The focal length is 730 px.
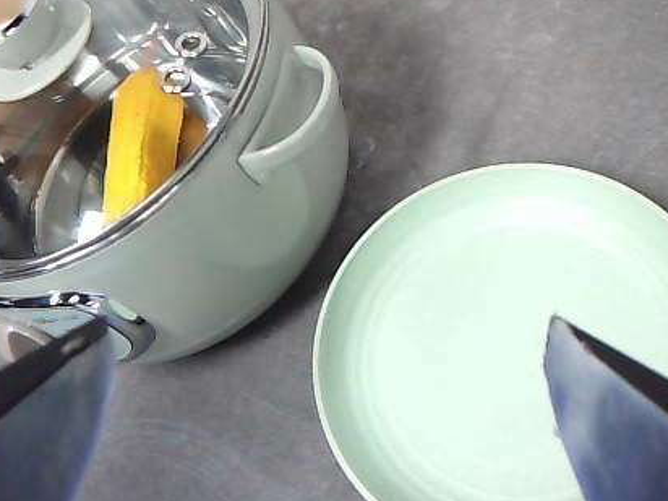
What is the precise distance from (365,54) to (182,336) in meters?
0.247

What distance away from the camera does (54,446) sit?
89 mm

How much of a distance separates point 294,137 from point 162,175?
0.133 m

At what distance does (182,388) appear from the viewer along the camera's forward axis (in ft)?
1.477

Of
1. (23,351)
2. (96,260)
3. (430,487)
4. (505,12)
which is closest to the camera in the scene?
(430,487)

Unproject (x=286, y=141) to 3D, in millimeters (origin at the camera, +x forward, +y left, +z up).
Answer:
(342, 23, 51)

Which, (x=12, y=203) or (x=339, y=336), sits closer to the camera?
(x=339, y=336)

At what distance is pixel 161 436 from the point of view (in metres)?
0.440

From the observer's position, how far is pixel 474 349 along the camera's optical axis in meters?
0.385

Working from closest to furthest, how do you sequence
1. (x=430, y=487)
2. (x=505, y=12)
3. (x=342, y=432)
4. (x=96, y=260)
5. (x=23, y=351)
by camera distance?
(x=430, y=487) → (x=96, y=260) → (x=342, y=432) → (x=23, y=351) → (x=505, y=12)

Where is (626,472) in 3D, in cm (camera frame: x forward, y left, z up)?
(8.9, -3.5, -2.6)

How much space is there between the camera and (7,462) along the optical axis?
3.08 inches

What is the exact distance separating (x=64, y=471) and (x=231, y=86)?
1.290 ft

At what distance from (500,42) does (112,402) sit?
0.341m

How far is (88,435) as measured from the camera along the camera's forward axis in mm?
101

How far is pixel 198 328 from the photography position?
400 millimetres

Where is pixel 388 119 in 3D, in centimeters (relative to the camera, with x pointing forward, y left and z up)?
(48.5, -3.7, 8.8)

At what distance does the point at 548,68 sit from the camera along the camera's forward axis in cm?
45.5

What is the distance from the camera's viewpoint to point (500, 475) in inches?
3.24

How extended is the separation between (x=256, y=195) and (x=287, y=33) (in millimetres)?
89

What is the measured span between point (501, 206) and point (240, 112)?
6.17 inches

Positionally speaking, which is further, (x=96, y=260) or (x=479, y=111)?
(x=479, y=111)
